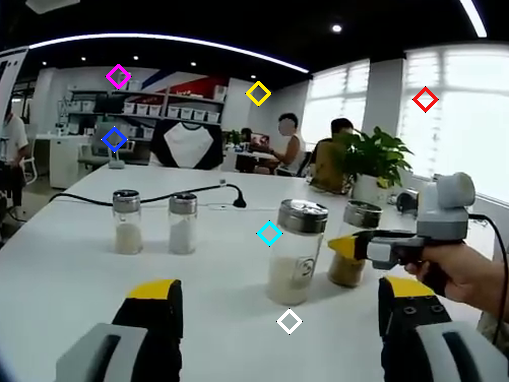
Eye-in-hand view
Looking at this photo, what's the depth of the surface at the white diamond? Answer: 0.20 m
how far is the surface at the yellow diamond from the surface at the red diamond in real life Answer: 4.26 m
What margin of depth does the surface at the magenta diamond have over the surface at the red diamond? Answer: 1.93 m
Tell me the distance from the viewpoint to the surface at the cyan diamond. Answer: 0.44 m
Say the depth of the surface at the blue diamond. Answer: 2.68 m
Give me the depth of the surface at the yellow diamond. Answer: 5.26 m
